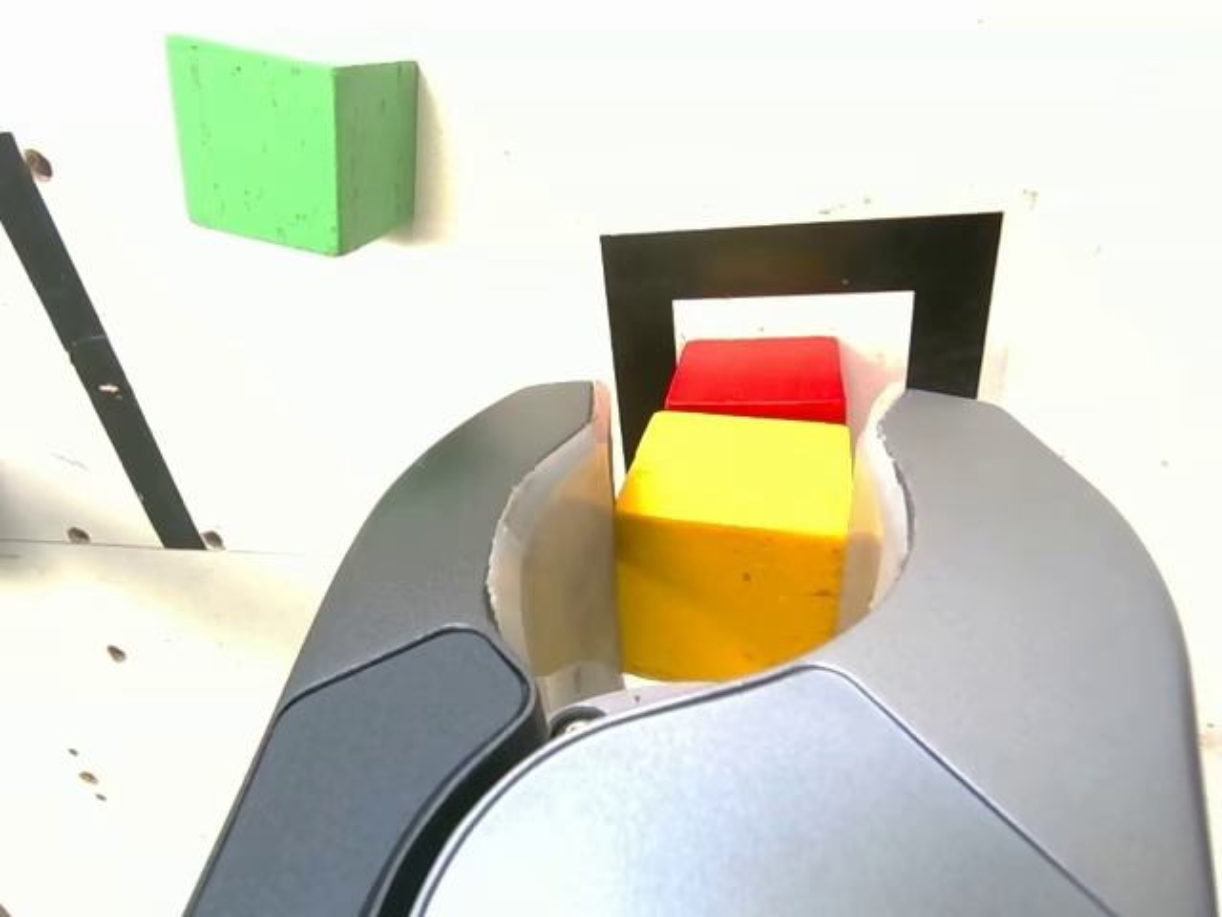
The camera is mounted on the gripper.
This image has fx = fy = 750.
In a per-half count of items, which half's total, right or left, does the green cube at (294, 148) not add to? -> right
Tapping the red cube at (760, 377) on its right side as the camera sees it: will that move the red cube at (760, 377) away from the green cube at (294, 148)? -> no
